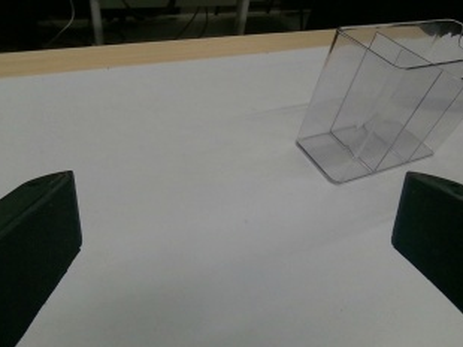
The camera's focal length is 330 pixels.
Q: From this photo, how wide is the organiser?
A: Just about 0.160 metres.
